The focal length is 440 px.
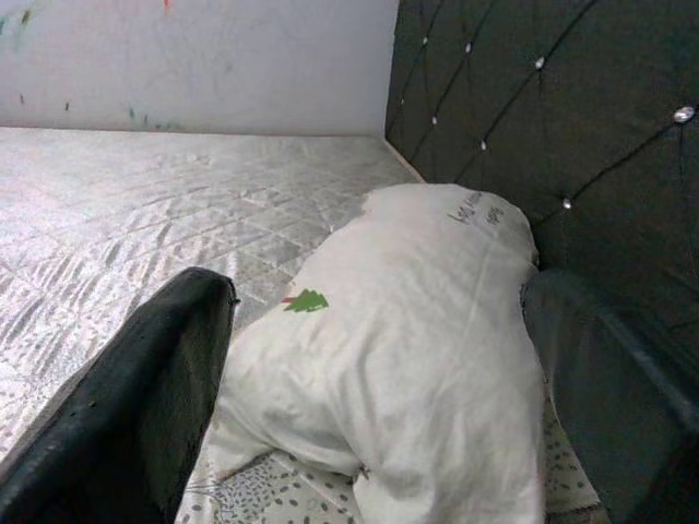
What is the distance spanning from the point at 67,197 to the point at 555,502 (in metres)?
1.038

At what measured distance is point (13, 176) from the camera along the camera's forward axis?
1.026 meters

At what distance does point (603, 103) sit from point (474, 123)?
0.353m

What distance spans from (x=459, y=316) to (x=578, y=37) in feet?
1.576

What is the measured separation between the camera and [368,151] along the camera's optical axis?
1405mm

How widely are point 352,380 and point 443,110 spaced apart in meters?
0.853

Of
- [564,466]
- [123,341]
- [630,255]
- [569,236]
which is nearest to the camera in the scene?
[123,341]

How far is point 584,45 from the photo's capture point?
2.033 ft

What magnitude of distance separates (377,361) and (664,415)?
34.9 cm

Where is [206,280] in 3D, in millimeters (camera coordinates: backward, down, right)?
(-89, 4, -29)

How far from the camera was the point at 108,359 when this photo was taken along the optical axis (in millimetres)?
64

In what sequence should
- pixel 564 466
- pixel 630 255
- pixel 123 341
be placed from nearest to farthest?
pixel 123 341, pixel 564 466, pixel 630 255

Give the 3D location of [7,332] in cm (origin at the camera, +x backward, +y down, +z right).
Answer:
(-59.1, 9.5, -45.9)

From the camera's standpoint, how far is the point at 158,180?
107.4 centimetres

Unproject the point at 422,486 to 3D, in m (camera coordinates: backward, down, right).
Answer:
(-0.360, 0.184, 0.059)

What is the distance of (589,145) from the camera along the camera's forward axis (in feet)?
2.046

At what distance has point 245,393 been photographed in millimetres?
441

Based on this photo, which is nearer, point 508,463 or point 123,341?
point 123,341

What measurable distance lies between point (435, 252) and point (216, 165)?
0.857 meters

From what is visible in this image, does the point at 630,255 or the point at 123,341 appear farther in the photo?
the point at 630,255

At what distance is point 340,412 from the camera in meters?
0.392

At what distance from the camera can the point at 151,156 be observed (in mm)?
1218

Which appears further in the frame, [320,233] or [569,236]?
[320,233]
